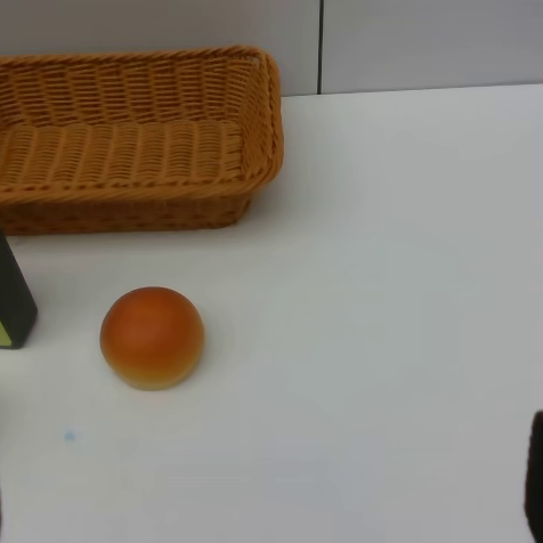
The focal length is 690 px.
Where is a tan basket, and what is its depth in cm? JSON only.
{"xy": [164, 139], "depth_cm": 62.5}
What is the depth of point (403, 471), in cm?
39.5
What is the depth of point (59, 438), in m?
0.424
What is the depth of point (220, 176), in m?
0.582
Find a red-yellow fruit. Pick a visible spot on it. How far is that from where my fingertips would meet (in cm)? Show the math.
Where the fingertips would meet: pixel (265, 455), depth: about 12.0 cm
Red-yellow fruit: pixel (152, 333), depth: about 41.9 cm
Ahead = object depth - fingertip depth = 41.9 - 12.0 = 29.9 cm
Right of the fingertips: about -5.7 cm
Down from the fingertips: about 0.3 cm
Straight-line distance = sqrt(ahead^2 + right^2 + down^2) = sqrt(29.9^2 + (-5.7)^2 + 0.3^2) = 30.4 cm
